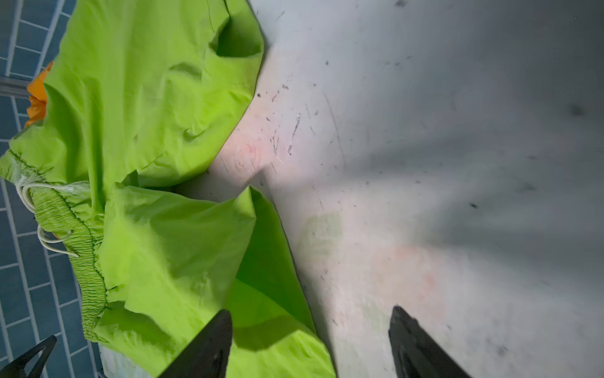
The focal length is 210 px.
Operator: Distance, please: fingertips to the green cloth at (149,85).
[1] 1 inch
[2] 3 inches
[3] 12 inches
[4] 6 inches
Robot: 3
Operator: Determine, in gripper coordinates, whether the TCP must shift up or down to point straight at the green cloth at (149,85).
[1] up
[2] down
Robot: 1
